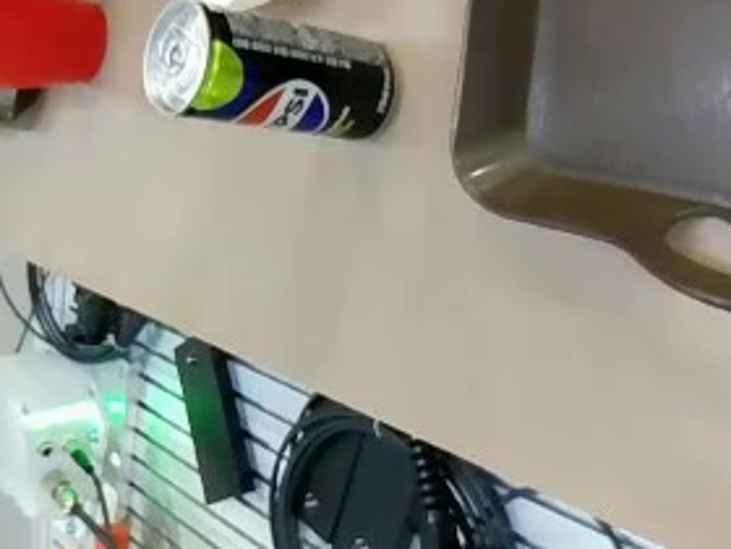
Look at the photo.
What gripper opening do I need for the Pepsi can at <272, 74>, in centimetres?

about 4.8 centimetres

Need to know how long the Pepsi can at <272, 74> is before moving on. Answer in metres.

about 0.123 metres

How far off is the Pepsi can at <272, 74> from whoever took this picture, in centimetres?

about 40.6 centimetres

